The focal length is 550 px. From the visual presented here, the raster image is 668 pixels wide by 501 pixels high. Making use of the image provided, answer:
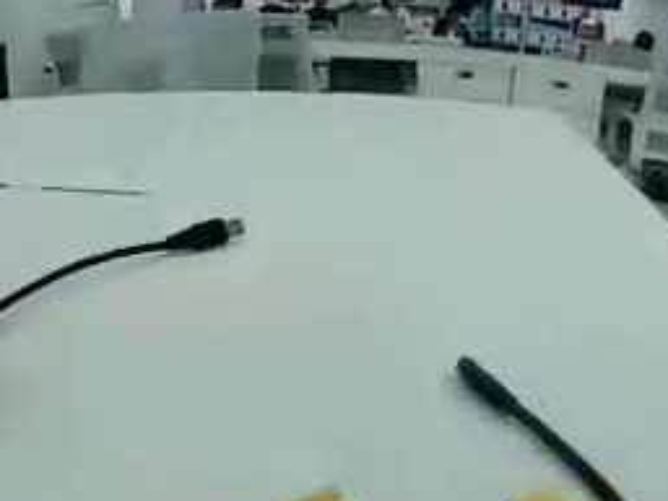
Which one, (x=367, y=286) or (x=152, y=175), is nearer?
(x=367, y=286)

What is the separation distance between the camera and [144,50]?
114.4 centimetres

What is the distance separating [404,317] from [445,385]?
57 millimetres

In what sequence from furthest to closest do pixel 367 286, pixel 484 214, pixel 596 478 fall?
pixel 484 214 → pixel 367 286 → pixel 596 478

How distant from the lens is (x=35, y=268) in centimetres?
31.8

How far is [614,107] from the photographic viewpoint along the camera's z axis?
2177mm

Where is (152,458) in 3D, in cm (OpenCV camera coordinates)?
(-6.8, 7.5, 18.2)

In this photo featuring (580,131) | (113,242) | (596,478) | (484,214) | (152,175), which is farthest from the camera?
(580,131)

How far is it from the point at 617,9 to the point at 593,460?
19.131ft

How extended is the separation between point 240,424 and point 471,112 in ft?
2.423

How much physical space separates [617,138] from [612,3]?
11.021ft

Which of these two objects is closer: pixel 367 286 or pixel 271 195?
pixel 367 286

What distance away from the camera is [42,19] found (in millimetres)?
2595

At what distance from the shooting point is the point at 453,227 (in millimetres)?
379

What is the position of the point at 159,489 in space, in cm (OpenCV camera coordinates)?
(-6.2, 8.1, 16.8)

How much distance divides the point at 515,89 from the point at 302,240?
80.46 inches

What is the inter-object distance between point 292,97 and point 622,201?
641 millimetres

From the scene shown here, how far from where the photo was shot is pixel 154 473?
0.574ft

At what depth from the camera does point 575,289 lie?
0.294 m

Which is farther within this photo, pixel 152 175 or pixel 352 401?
pixel 152 175

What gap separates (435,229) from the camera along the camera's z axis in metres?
0.375

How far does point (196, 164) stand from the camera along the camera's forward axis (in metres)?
0.527

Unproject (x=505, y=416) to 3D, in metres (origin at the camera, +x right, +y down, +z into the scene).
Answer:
(0.066, 0.066, 0.200)
